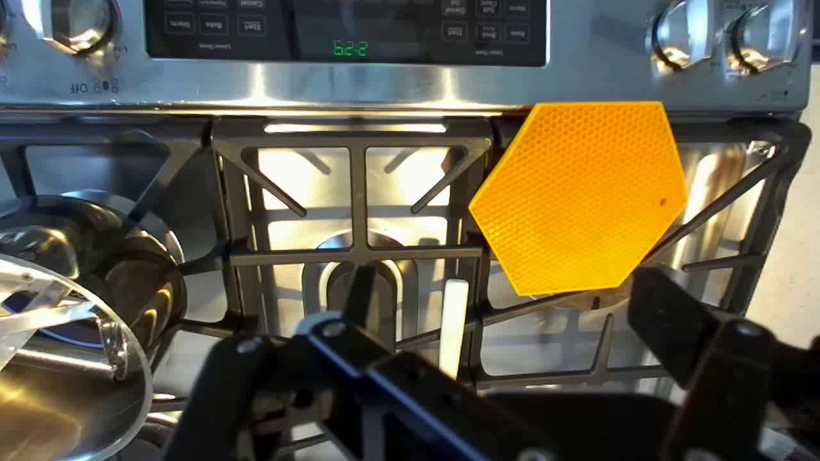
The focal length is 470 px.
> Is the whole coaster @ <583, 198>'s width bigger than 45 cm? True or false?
False
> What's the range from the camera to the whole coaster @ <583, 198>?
~382 mm
